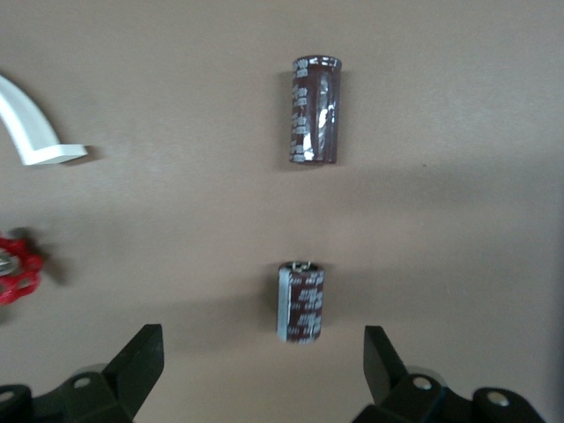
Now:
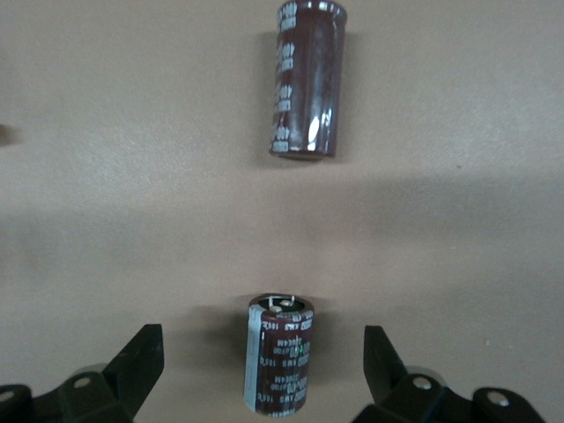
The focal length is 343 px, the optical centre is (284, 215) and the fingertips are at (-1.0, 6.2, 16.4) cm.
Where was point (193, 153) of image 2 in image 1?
[232, 162]
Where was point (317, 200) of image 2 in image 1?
[324, 192]
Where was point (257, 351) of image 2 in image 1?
[286, 299]
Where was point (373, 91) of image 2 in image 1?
[361, 112]
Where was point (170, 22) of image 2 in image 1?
[213, 67]
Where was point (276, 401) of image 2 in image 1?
[301, 332]
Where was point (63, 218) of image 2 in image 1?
[137, 213]
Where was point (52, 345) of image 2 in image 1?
[131, 306]
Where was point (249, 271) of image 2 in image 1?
[276, 246]
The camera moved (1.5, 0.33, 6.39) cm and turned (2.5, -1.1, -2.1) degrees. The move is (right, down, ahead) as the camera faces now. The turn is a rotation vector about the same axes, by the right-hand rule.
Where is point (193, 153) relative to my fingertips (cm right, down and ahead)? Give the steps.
In image 1: (232, 162)
Lens distortion: small
Corrected for the turn = (232, 162) rotated by (-2.5, 1.1, 2.1) degrees = (241, 176)
Parallax in x = 241 - 193 = 48 px
Pixels from centre = 241 - 284 = -43 px
Depth = (focal length × move right - pixels from centre × move ahead) / parallax = (343 × 1.5 - (-43) × 6.39) / 48 = (514.5 - (-274.77)) / 48 = 789.27 / 48 = 16.4 cm
Right of the camera = (x - centre x) × depth / focal length = (193 - 284) × 16.4 / 343 = -4.4 cm
Down from the camera = (y - centre y) × depth / focal length = (153 - 215) × 16.4 / 343 = -3.0 cm
From the fingertips = (right, down, depth) - fingertips = (-4.4, -3.0, 16.4) - (-1.0, 6.2, 16.4) = (-3.4, -9.2, 0.0) cm
Between the fingers? no
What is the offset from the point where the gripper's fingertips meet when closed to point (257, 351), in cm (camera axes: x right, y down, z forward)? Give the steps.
In image 1: (286, 299)
Lens distortion: small
Corrected for the turn = (286, 299) rotated by (-2.5, 1.1, 2.1) degrees = (289, 315)
Parallax in y = 315 - 351 = -36 px
Pixels from centre = 315 - 215 = 100 px
Depth = (focal length × move down - pixels from centre × move ahead) / parallax = (343 × 0.33 - 100 × 6.39) / (-36) = (113.19 - 639) / (-36) = -525.81 / (-36) = 14.6 cm
Right of the camera = (x - centre x) × depth / focal length = (257 - 284) × 14.6 / 343 = -1.1 cm
Down from the camera = (y - centre y) × depth / focal length = (351 - 215) × 14.6 / 343 = 5.8 cm
From the fingertips = (right, down, depth) - fingertips = (-1.1, 5.8, 14.6) - (-1.0, 6.2, 16.4) = (-0.1, -0.4, -1.8) cm
Between the fingers? yes
